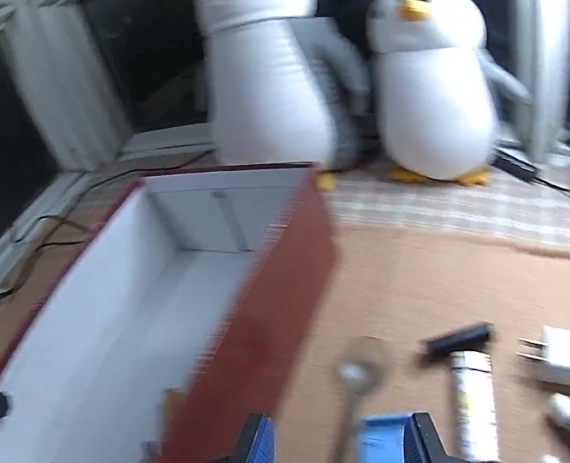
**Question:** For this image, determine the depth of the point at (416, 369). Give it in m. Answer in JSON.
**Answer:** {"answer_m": 0.276}

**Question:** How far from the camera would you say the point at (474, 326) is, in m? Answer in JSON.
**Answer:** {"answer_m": 0.273}

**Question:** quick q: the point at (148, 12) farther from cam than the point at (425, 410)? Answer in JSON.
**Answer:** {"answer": true}

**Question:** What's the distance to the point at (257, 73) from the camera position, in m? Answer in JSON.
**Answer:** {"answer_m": 0.421}

